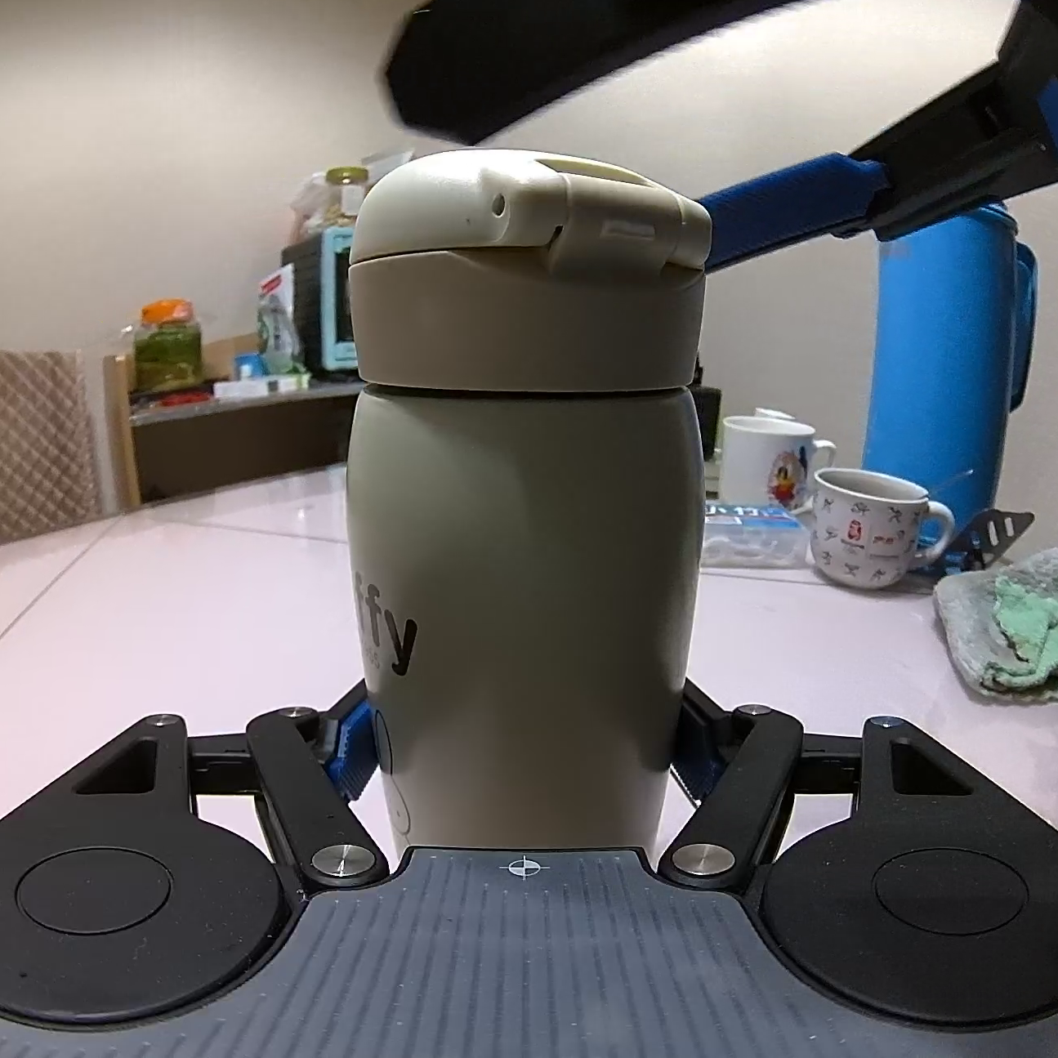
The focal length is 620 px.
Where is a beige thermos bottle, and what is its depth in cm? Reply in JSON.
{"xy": [528, 296], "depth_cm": 7.4}
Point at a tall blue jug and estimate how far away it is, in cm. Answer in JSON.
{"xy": [959, 285], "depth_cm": 32.8}
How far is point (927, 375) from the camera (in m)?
0.367
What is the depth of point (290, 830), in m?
0.066
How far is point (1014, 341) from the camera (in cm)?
33.0
